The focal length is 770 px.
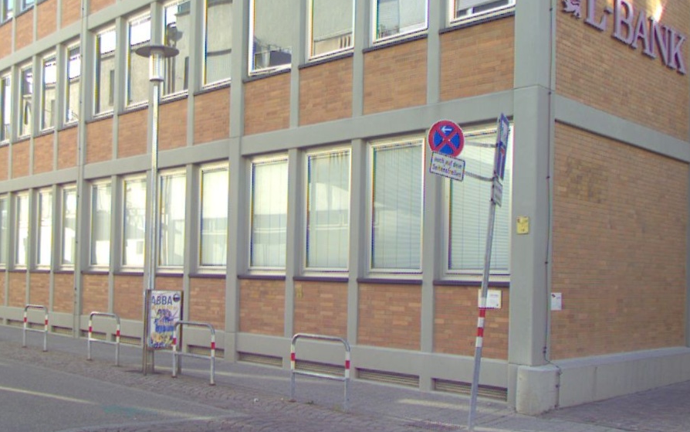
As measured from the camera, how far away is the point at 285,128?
40.7ft

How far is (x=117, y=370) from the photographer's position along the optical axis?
35.5 feet

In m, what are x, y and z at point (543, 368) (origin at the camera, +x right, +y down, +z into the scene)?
(2.22, 1.70, 9.40)

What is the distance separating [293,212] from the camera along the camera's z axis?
12.2 m

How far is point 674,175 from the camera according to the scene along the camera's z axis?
13.3 metres

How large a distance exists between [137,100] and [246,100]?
340cm

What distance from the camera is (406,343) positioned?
1079 centimetres

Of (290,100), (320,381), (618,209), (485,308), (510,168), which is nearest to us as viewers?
(485,308)

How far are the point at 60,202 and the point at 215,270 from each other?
5901 millimetres

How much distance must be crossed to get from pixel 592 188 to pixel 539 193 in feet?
5.28

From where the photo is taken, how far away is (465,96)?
412 inches

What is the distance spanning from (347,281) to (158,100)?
5.69 metres

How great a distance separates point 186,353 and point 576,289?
649cm

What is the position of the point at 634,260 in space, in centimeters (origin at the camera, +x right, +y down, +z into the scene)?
(400, 63, 1200)

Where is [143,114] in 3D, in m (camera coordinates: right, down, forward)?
(-4.00, -1.96, 14.98)

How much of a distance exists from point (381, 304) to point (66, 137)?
9451 mm

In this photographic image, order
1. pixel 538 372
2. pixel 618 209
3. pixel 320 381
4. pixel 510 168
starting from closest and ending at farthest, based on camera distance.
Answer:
pixel 538 372 < pixel 510 168 < pixel 320 381 < pixel 618 209

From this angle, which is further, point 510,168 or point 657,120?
point 657,120

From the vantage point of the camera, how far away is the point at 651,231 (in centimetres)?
1254

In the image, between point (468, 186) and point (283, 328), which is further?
point (283, 328)

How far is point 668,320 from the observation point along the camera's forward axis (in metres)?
13.0

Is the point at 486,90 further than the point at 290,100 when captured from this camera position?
No

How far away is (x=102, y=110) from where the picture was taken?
53.2 ft
